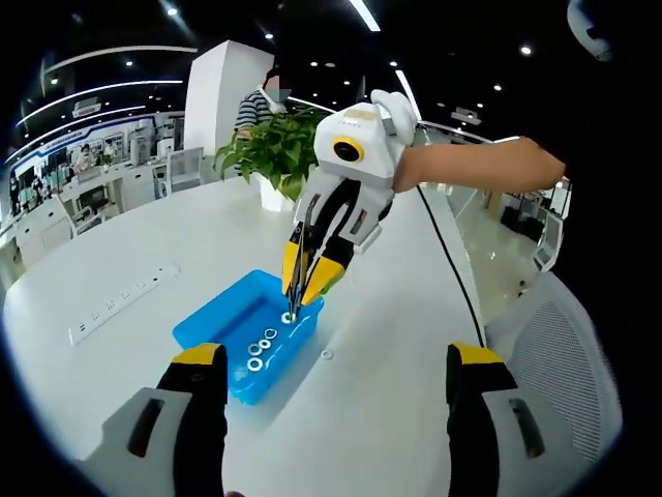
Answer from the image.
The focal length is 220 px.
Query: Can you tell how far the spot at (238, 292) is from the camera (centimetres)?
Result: About 28.5 cm from the camera.
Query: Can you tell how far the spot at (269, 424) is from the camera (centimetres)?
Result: About 16.4 cm from the camera.
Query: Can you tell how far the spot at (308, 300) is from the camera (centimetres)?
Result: About 18.3 cm from the camera.
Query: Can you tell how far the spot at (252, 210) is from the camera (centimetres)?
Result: About 67.8 cm from the camera.
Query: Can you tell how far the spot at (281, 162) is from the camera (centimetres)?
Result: About 56.0 cm from the camera.
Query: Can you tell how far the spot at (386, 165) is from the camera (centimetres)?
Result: About 16.5 cm from the camera.
